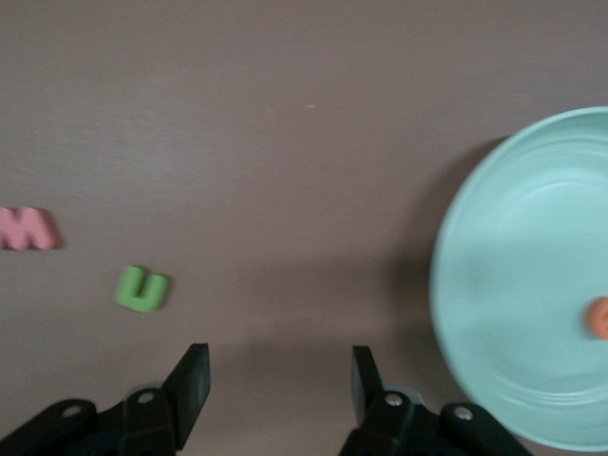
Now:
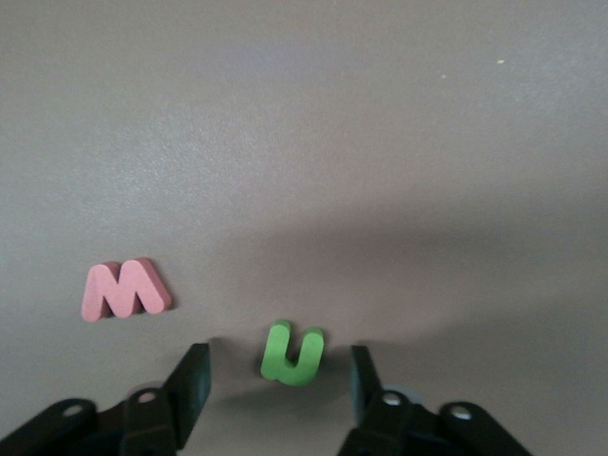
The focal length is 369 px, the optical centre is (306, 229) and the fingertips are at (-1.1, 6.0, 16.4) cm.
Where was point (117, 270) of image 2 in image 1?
[16, 213]
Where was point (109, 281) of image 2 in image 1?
[8, 221]
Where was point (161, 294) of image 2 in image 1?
[51, 236]
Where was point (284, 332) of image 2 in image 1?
[138, 273]
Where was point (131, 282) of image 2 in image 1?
[26, 224]
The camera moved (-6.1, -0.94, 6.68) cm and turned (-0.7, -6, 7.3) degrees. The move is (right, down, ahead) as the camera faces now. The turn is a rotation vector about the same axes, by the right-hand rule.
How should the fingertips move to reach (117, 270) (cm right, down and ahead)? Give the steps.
Match in image 1: (16, 213)
Lens distortion: too large to triangulate
Estimated depth ~ 15.6 cm
Right of the camera = (x - centre x) * depth / focal length = (117 - 306) * 15.6 / 369 = -8.0 cm
Down from the camera = (y - centre y) * depth / focal length = (270 - 229) * 15.6 / 369 = 1.7 cm
From the fingertips = (right, down, depth) - fingertips = (-8.0, 1.7, 15.6) - (-1.1, 6.0, 16.4) = (-6.9, -4.3, -0.8) cm
Between the fingers? no
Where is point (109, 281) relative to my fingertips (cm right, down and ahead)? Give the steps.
Match in image 1: (8, 221)
Lens distortion: too large to triangulate
Estimated depth ~ 15.3 cm
Right of the camera = (x - centre x) * depth / focal length = (109 - 306) * 15.3 / 369 = -8.2 cm
Down from the camera = (y - centre y) * depth / focal length = (281 - 229) * 15.3 / 369 = 2.2 cm
From the fingertips = (right, down, depth) - fingertips = (-8.2, 2.2, 15.3) - (-1.1, 6.0, 16.4) = (-7.1, -3.8, -1.1) cm
Between the fingers? no
